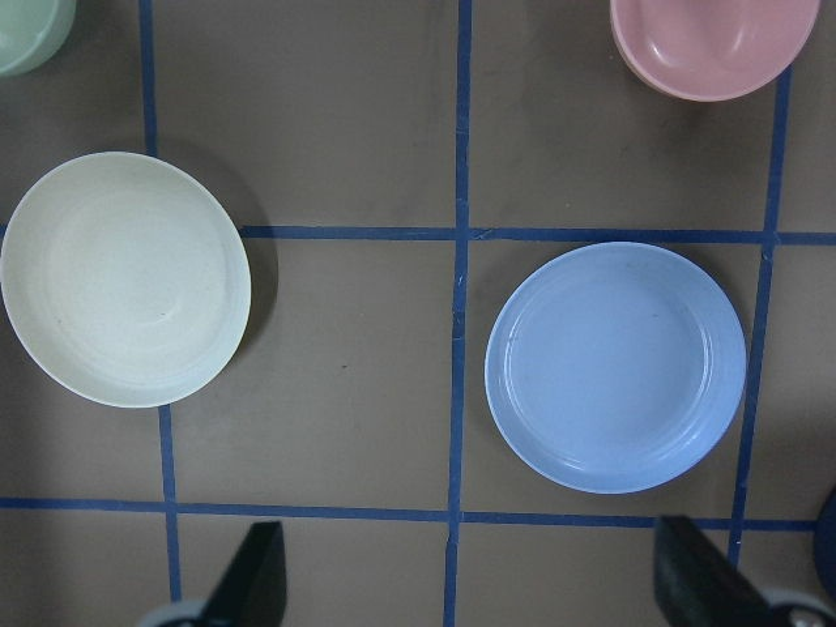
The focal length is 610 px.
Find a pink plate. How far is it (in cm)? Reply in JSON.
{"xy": [695, 48], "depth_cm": 44.1}
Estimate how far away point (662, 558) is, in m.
0.142
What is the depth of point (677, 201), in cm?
47.0
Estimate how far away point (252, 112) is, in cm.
47.1
